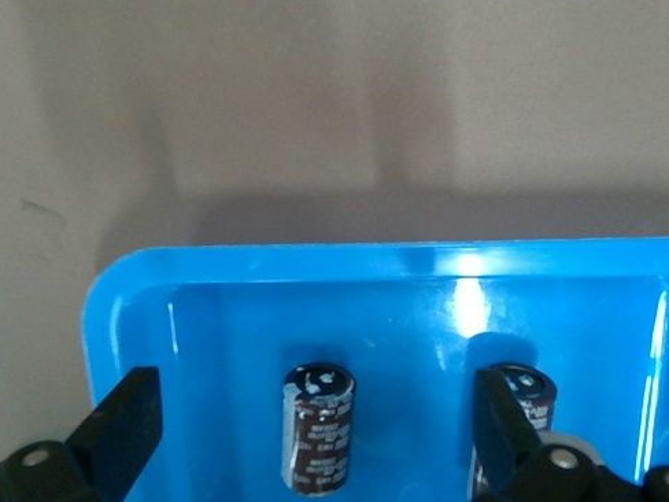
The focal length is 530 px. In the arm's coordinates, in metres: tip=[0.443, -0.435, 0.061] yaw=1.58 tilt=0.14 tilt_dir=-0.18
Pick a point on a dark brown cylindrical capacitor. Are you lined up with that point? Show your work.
Dark brown cylindrical capacitor: at (320, 390)
Spot straight below the gripper: (329, 310)
Error right in the image ≈ -0.003 m
Error up in the image ≈ -0.025 m
Image right, in the arm's axes = (cos(yaw), sin(yaw)) = (cos(1.58), sin(1.58)) = (-0.009, 1.000)
Image up, in the arm's axes = (-sin(yaw), cos(yaw)) = (-1.000, -0.009)
Move = error right × image right + error up × image up = -0.003 × (-0.009, 1.000) + (-0.025) × (-1.000, -0.009) = (0.025, -0.003) m
New position = tip + move = (0.443, -0.435) + (0.025, -0.003) = (0.468, -0.438) m
Length of the move = √(0.025² + (-0.003)²) = 0.025 m
Lined up (within 0.02 m)? 0.025 ≥ 0.02, so no
